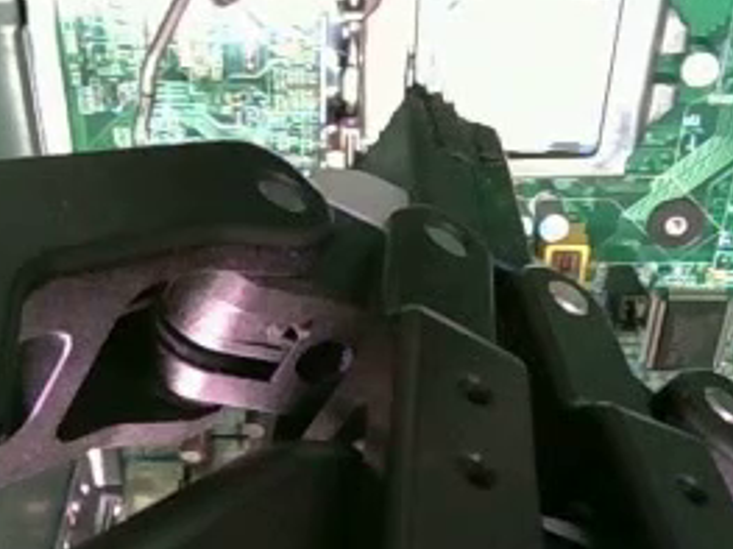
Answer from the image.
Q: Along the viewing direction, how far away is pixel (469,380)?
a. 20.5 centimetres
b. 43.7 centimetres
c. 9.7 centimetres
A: c
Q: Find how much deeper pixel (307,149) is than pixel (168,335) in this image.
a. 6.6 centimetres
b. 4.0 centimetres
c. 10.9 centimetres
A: c
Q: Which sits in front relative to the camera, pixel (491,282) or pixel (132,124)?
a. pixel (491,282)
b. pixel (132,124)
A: a
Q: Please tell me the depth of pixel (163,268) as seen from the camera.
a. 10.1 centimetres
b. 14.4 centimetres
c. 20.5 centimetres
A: a
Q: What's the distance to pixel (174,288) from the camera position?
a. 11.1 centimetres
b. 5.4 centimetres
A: a
